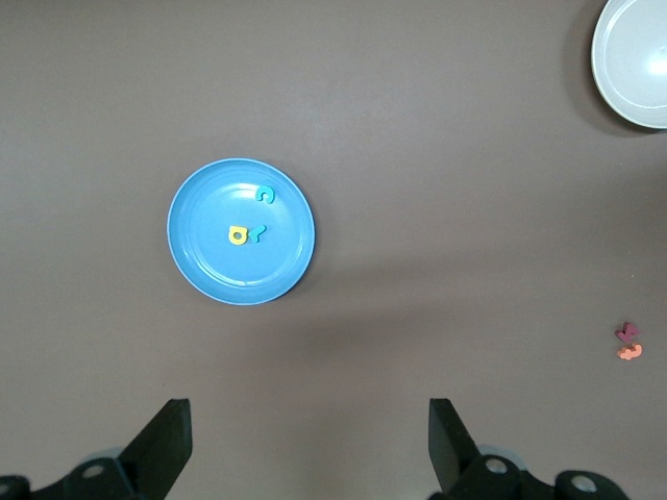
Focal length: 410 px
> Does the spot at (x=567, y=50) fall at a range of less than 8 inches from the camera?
No
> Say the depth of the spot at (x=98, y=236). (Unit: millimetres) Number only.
568
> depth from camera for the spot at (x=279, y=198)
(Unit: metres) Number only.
0.544
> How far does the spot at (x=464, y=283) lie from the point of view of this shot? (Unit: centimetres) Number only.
56.5
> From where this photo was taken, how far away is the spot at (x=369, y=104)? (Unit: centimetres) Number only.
52.6
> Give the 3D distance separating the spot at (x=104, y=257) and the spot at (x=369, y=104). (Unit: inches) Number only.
16.8
